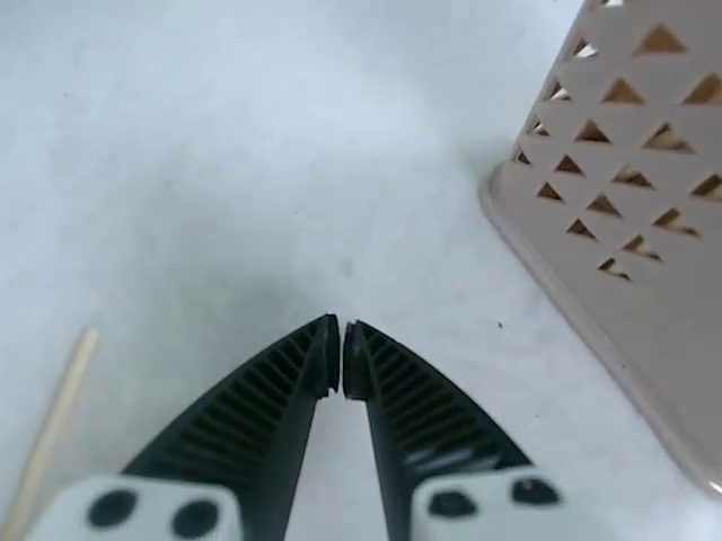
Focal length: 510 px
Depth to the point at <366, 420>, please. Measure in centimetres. 17.2 cm.
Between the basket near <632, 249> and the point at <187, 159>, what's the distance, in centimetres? 16.8 cm.
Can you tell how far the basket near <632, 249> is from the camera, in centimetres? 15.0 cm.
